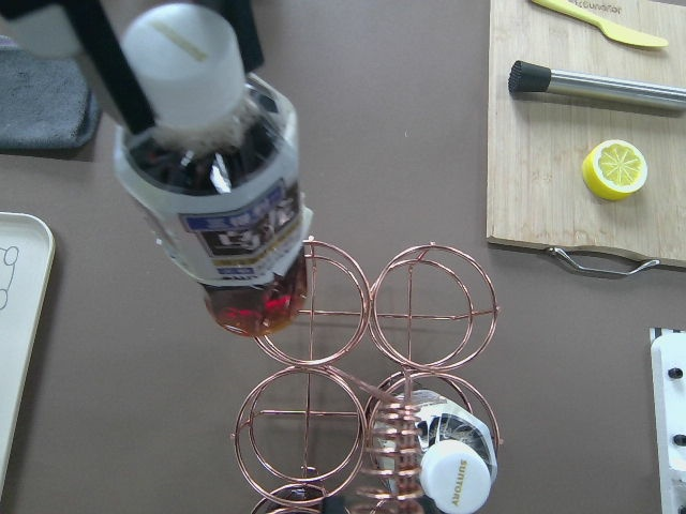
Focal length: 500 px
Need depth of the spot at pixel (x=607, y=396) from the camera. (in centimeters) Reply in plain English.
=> Around 47.1 centimetres.
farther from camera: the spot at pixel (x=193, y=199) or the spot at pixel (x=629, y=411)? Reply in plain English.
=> Looks like the spot at pixel (x=629, y=411).
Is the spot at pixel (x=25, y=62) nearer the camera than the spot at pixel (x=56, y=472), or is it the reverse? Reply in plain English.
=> That's the spot at pixel (x=56, y=472).
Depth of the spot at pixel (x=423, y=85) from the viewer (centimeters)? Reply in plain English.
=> That's 55.2 centimetres.
